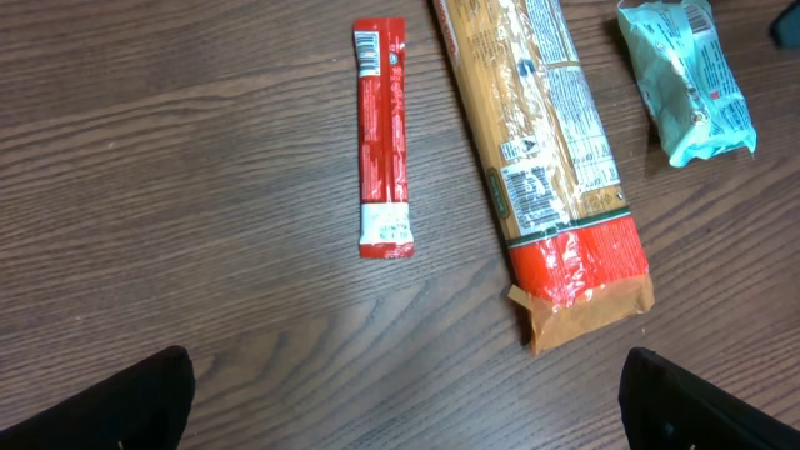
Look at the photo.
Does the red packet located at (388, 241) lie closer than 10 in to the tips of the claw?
Yep.
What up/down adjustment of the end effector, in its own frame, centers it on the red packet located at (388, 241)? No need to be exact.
Down by 2 in.
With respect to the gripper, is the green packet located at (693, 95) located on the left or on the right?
Right.
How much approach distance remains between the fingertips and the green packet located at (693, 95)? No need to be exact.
About 8 in.
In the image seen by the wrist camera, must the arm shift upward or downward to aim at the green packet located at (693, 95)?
Up.
